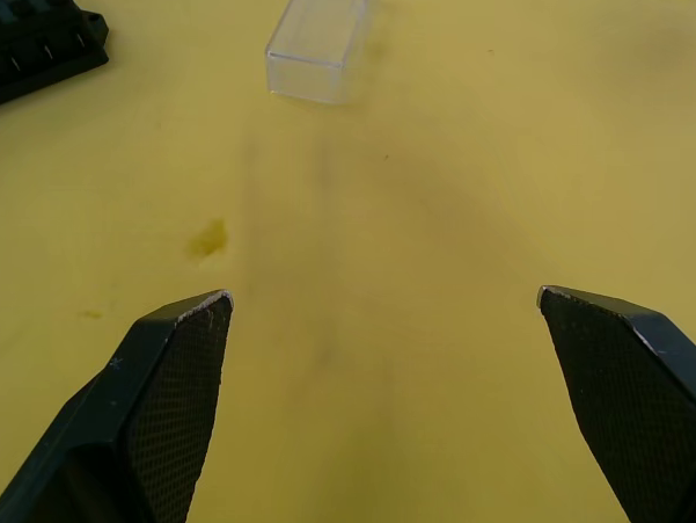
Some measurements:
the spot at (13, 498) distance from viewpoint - 5cm.
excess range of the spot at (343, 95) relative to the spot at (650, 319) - 14cm.
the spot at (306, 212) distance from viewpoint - 18cm.
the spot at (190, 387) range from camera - 8cm.
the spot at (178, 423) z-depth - 7cm.
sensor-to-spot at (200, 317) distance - 8cm.
